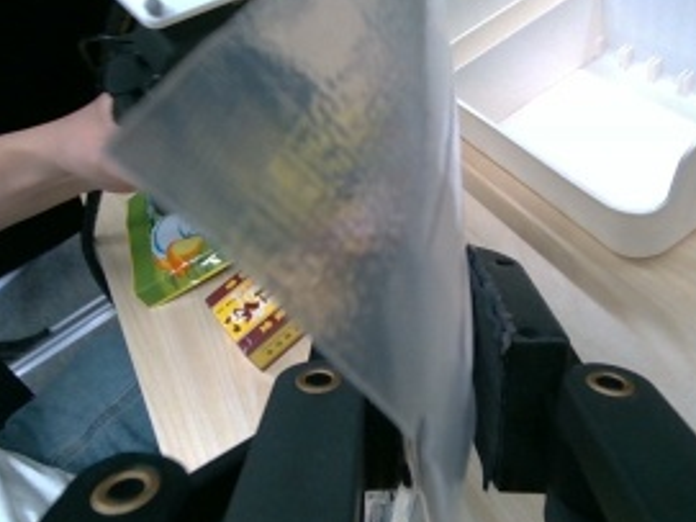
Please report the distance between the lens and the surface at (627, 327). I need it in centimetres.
about 27.7 cm
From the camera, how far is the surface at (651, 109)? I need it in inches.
about 14.1 in
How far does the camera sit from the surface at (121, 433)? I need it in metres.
about 0.467 m
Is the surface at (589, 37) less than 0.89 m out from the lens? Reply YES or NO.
YES
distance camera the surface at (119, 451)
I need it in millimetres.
about 463 mm
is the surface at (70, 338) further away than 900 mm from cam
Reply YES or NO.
YES
